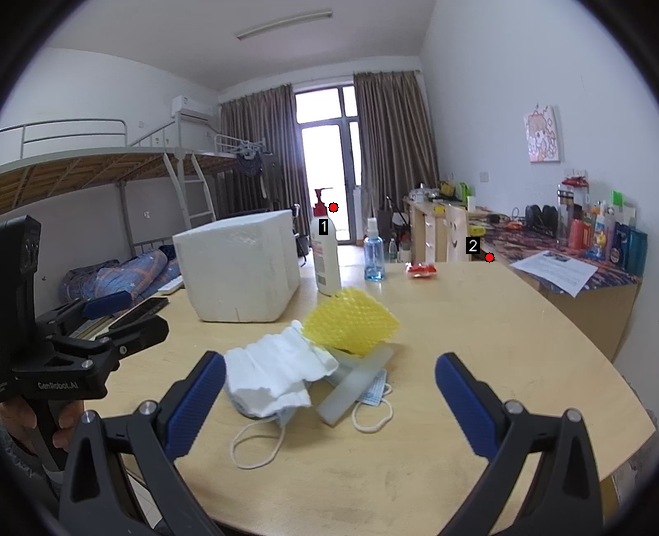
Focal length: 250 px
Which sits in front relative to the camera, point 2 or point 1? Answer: Point 2 is nearer.
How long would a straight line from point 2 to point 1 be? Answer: Roughly 328.4 centimetres.
